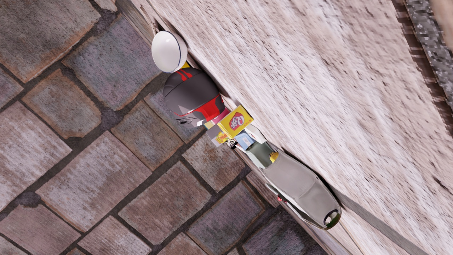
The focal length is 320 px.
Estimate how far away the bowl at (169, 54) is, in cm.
94.1
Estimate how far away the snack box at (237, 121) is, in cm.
94.5
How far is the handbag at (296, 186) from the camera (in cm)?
80.7
